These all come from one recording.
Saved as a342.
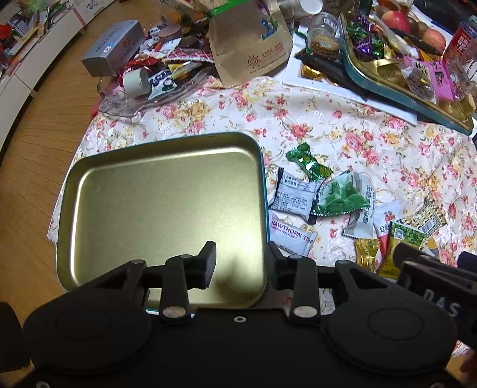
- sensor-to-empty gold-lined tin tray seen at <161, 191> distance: 0.274 m.
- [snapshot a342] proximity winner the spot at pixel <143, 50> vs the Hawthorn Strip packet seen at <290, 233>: The Hawthorn Strip packet seen at <290, 233>.
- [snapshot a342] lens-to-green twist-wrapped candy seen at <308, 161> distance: 0.251 m.
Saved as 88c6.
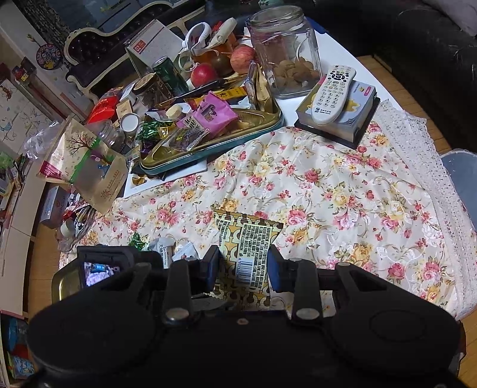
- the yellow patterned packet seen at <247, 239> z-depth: 0.134 m.
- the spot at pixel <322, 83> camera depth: 0.371 m.
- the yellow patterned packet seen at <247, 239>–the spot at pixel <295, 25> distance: 0.380 m.
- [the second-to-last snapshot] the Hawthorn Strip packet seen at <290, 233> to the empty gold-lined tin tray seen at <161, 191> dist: 0.168 m.
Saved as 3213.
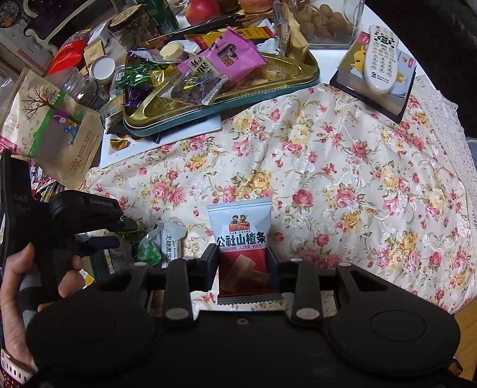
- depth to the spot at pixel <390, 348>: 0.036 m.
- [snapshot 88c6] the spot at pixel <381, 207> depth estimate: 0.271 m.
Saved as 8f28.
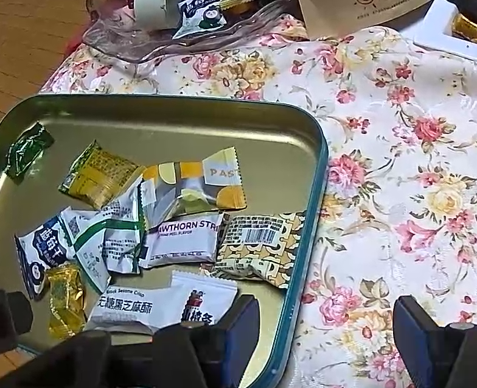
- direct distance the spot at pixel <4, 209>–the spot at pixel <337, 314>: 0.295 m.
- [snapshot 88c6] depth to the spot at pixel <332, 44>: 0.489 m.
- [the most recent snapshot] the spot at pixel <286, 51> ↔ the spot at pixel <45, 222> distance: 0.224 m.
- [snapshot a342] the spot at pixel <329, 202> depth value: 0.224 m.
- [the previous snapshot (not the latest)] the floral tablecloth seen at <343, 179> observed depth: 0.259 m.
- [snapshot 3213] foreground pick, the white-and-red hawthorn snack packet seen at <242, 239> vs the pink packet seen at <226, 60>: The white-and-red hawthorn snack packet.
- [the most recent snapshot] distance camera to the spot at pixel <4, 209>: 0.367 m.
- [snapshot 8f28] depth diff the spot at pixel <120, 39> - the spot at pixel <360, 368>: 0.152 m.
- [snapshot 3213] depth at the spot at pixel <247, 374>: 0.037 m.
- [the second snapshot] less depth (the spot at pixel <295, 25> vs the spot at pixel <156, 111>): The spot at pixel <295, 25>.
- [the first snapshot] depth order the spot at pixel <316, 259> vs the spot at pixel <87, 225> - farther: The spot at pixel <87, 225>.
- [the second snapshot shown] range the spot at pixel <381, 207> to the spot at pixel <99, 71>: 2.571 m.
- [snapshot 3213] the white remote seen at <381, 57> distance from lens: 0.220 m.
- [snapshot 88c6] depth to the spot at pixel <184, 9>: 1.516 m.
